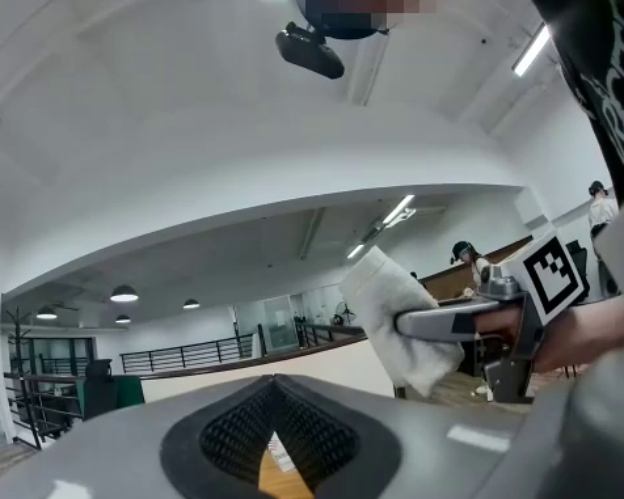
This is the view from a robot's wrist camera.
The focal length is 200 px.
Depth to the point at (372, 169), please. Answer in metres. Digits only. 1.835
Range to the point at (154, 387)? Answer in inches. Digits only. 37.2
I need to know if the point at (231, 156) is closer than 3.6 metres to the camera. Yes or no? Yes.
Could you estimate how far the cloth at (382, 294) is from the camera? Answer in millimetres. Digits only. 198
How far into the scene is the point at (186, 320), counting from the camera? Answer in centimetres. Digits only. 543.8
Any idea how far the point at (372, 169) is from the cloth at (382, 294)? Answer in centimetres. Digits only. 188.8
